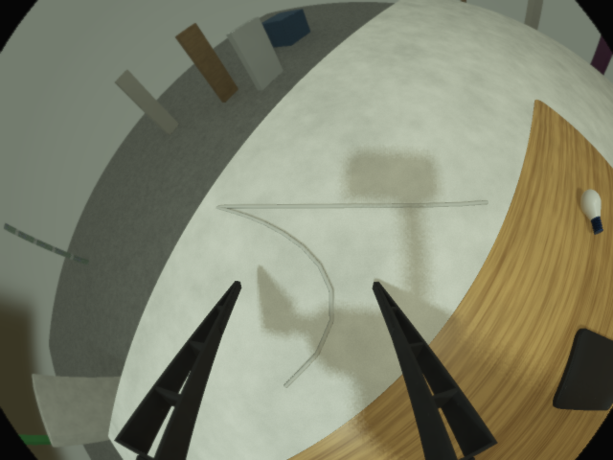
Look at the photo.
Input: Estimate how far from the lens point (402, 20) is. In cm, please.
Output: 28.5
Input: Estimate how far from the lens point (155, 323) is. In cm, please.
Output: 18.1
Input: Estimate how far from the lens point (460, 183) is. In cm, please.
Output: 14.7
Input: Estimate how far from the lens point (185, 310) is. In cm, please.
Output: 17.6
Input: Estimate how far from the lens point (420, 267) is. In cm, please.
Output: 13.6
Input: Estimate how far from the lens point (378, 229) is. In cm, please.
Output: 15.5
